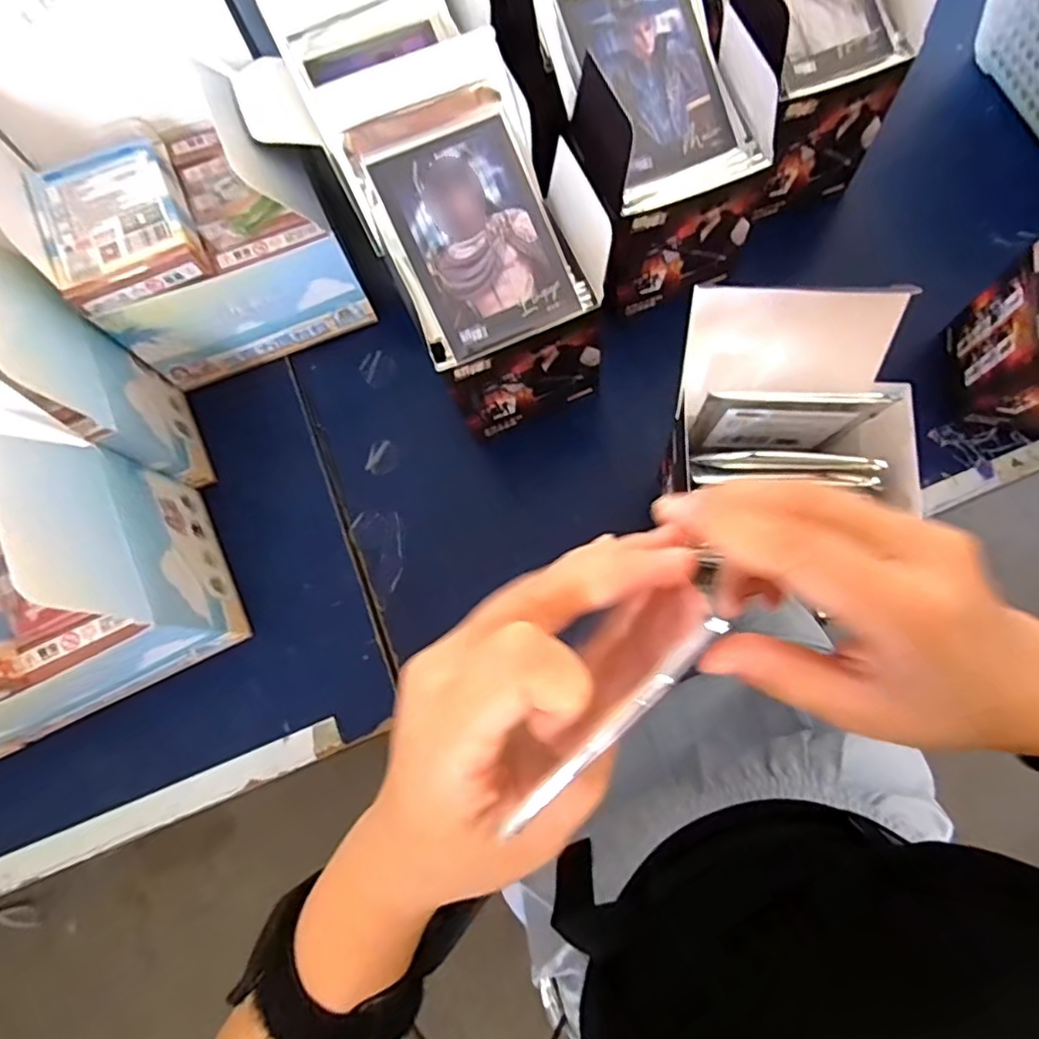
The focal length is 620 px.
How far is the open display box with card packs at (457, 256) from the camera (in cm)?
34.9
